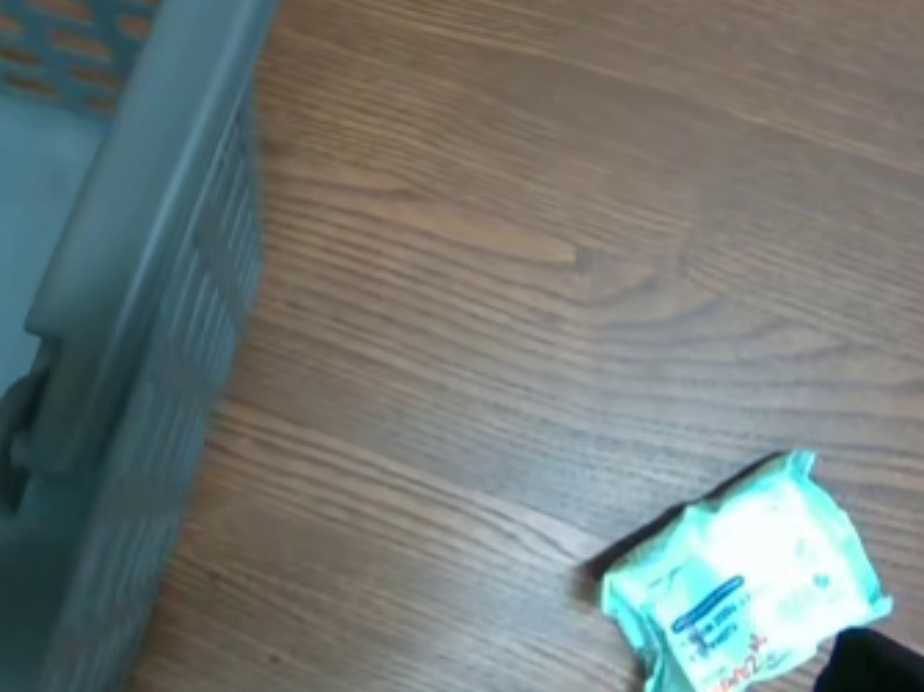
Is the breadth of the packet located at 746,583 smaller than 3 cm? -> Nope.
